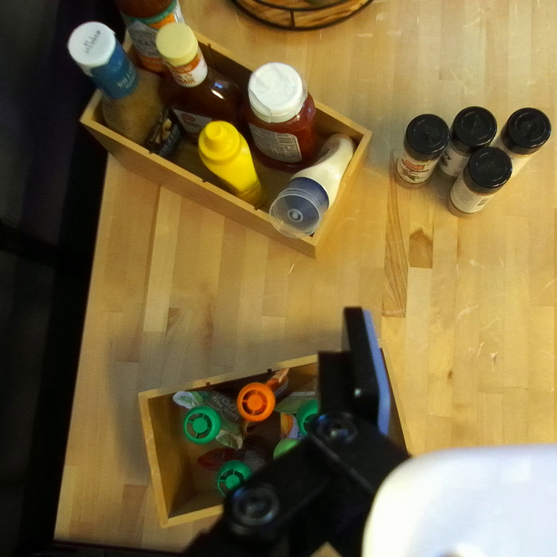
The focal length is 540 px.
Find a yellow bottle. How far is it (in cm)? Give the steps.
Pixel: (223, 146)
Edge pixels: (219, 176), (250, 150)
Apparent span = √((250 − 219)² + (176 − 150)²) = 40 px
Real span ≈ 4.0 cm
Depth = focal length × real span ÷ apparent span = 540 × 4.0 ÷ 40 = 54.0 cm
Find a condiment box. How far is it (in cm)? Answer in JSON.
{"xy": [181, 175], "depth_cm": 57.2}
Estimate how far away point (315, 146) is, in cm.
62.6
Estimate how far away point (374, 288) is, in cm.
64.0
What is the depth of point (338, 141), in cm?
60.6
